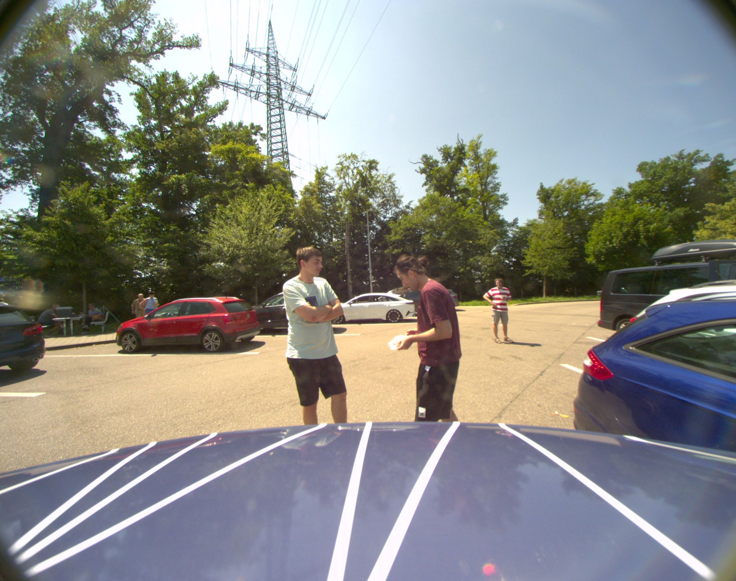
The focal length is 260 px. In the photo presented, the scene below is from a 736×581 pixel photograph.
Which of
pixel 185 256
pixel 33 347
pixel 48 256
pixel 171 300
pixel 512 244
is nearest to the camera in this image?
pixel 33 347

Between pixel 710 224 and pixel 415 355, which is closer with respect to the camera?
pixel 415 355

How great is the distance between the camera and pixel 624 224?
24.4 meters

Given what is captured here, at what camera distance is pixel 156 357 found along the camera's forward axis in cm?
722

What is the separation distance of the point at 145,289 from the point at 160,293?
1.05 meters

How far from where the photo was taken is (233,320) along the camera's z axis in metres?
7.04

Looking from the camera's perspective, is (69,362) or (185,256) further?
(185,256)

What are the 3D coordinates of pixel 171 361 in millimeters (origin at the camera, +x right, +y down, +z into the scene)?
(-5140, 1768, 6698)

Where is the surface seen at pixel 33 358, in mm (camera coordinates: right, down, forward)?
(-6974, 1356, 5368)

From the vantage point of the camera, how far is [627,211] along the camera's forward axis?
24.6 metres

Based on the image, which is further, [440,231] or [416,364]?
[440,231]

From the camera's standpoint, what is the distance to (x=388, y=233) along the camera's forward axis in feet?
97.9

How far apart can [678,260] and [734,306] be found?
4173 millimetres

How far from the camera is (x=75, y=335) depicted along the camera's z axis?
38.0 feet

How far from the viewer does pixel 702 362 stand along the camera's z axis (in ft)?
4.30

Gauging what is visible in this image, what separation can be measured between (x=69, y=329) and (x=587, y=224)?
60.2 metres

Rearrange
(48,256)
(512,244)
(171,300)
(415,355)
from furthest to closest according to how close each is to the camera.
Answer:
(512,244)
(171,300)
(48,256)
(415,355)

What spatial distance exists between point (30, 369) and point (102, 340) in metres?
4.95

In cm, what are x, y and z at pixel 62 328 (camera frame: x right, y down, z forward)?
(-1151, 130, 968)

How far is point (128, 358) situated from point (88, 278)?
27.9ft

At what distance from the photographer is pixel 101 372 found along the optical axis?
5.82 m

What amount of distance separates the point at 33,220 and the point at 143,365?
21.9 metres

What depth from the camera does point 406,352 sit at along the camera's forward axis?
208cm
